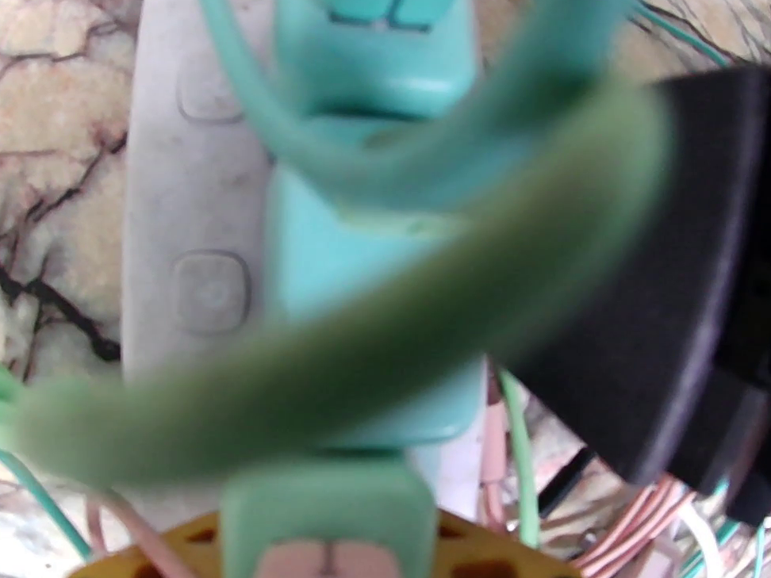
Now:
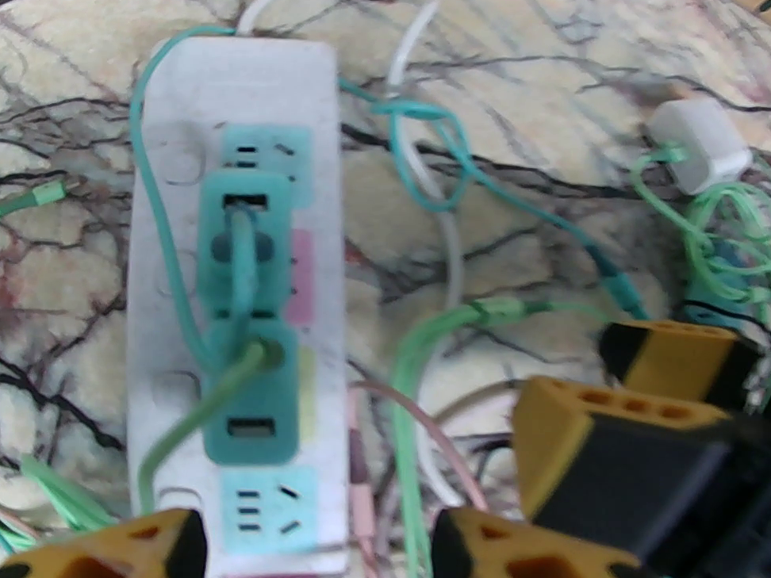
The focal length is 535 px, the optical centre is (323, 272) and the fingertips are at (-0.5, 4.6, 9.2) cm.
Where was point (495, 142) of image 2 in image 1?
out of view
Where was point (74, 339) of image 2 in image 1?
[65, 192]
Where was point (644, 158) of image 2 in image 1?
out of view
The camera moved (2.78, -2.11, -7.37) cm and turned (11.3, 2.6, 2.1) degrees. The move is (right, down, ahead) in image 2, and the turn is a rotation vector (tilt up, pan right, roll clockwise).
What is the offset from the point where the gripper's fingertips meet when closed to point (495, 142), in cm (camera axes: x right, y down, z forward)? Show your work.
Same point in image 1: out of view, so can't triangulate
Depth ≈ 25.0 cm
Right of the camera ≈ 8.6 cm
Down from the camera ≈ -6.5 cm
Offset = (right, down, depth) − fingertips = (8.6, -6.5, 25.0) − (-0.5, 4.6, 9.2) = (9.1, -11.1, 15.8) cm
Between the fingers? no
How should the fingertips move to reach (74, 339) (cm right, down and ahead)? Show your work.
Same point in image 1: (65, 192)
Lens distortion: too large to triangulate
Depth ≈ 19.9 cm
Right of the camera ≈ -10.2 cm
Down from the camera ≈ 2.8 cm
Offset = (right, down, depth) − fingertips = (-10.2, 2.8, 19.9) − (-0.5, 4.6, 9.2) = (-9.7, -1.8, 10.7) cm
Between the fingers? no
